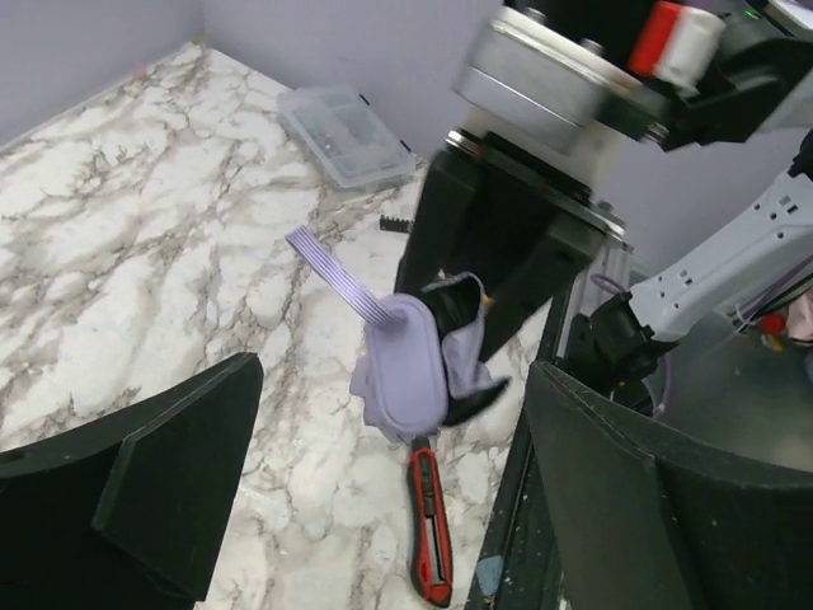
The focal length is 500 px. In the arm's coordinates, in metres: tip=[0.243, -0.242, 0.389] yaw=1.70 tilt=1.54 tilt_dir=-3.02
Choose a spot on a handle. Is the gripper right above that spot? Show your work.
Handle: at (413, 362)
Going straight down, the gripper lands at: (281, 586)
Offset right in the image ≈ 0.016 m
Offset up in the image ≈ 0.024 m
Image right, in the arm's axes = (cos(yaw), sin(yaw)) = (cos(1.70), sin(1.70)) = (-0.129, 0.992)
Image up, in the arm's axes = (-sin(yaw), cos(yaw)) = (-0.992, -0.129)
Move = offset right × image right + offset up × image up = 0.016 × (-0.129, 0.992) + 0.024 × (-0.992, -0.129) = (-0.026, 0.013) m
Target = tip + move = (0.243, -0.242) + (-0.026, 0.013) = (0.217, -0.229) m
Length of the move = √((-0.026)² + 0.013²) = 0.029 m
Lined up (within 0.02 m)? 0.029 ≥ 0.02, so no
